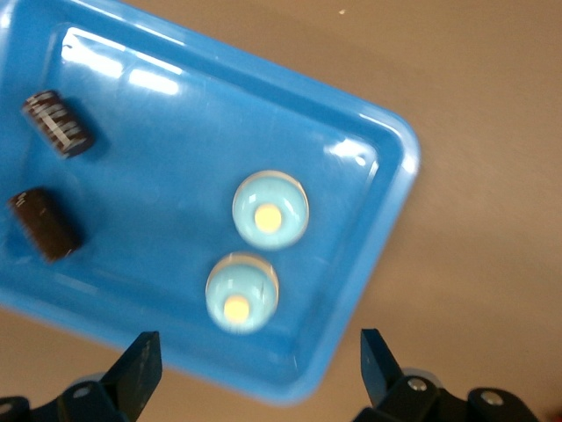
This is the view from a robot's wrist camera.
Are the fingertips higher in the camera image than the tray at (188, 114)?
No.
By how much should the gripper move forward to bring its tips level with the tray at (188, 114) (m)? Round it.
0.13 metres.
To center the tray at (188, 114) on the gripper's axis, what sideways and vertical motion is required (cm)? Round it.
7 centimetres to the left and 13 centimetres up.
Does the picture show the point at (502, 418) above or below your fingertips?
Below.
